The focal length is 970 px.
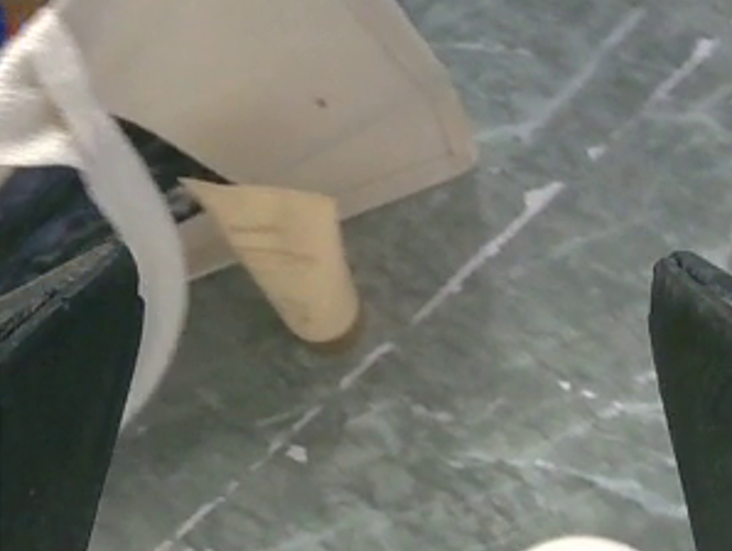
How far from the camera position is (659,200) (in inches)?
17.91

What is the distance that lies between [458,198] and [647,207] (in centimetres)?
9.1

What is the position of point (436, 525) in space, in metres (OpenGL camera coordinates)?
(0.030, -0.104, -0.421)

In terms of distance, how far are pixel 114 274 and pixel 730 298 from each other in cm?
8.5

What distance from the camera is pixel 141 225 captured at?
0.851 ft

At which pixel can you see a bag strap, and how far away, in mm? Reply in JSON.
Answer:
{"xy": [94, 158], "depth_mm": 228}

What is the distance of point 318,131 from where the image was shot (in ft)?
1.290

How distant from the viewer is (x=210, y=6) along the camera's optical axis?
10.73 inches

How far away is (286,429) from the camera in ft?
1.461

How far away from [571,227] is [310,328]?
0.134 metres

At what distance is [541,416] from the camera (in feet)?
1.410

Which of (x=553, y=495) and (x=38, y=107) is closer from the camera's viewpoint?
(x=38, y=107)

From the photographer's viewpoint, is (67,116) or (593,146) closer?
(67,116)

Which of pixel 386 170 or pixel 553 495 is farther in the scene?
pixel 386 170

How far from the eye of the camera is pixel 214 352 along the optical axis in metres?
0.462

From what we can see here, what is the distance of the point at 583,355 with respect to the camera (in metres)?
0.436

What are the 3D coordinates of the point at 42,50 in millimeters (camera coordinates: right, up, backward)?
(-69, 48, -208)

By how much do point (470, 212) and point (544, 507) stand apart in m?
0.139
